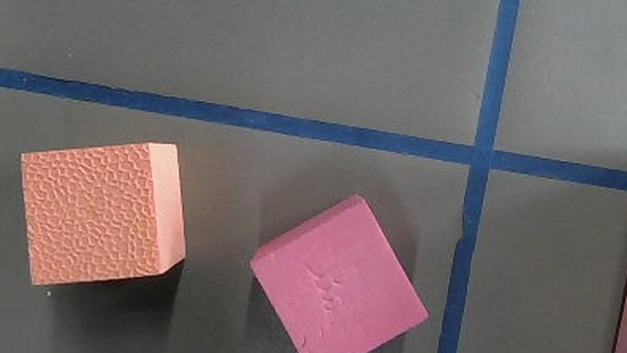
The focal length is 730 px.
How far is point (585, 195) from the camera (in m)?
0.38
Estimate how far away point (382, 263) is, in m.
0.33
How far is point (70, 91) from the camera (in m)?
0.39
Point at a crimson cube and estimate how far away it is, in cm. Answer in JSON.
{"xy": [339, 287], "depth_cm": 33.0}
